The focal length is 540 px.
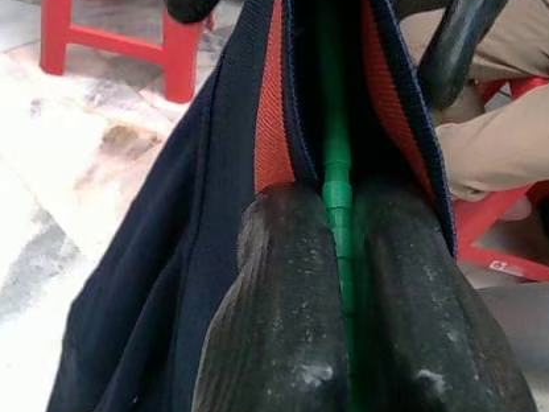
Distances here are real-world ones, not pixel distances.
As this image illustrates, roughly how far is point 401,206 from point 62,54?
48.63 inches

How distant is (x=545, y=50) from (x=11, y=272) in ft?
3.22

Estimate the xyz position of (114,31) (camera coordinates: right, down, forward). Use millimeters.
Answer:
(-397, -435, 1315)

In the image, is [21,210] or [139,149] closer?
[21,210]

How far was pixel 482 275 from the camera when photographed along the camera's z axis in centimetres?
119.0

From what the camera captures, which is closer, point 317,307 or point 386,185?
point 317,307

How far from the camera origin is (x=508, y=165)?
2.628ft

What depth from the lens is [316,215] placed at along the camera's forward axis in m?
0.08

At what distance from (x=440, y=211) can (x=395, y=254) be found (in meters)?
0.02

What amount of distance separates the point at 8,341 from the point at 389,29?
936 millimetres

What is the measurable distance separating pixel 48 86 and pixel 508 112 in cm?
93.8

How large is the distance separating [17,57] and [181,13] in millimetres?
1206

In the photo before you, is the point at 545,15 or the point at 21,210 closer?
the point at 545,15

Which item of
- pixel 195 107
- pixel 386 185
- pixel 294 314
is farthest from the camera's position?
pixel 195 107

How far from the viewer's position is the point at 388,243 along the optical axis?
0.07 m

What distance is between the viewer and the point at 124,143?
114.7 cm

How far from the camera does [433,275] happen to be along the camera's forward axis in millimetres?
63

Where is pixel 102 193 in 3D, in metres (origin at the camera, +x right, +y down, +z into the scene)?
(-0.336, -0.026, 1.064)

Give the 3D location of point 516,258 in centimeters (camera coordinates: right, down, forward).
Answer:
(53.1, 11.4, 115.2)

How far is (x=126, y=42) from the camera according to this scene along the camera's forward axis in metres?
1.15

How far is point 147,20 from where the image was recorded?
1364 millimetres

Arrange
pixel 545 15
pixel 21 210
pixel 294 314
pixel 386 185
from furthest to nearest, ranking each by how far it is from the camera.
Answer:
pixel 21 210, pixel 545 15, pixel 386 185, pixel 294 314

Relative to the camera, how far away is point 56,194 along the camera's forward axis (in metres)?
1.03
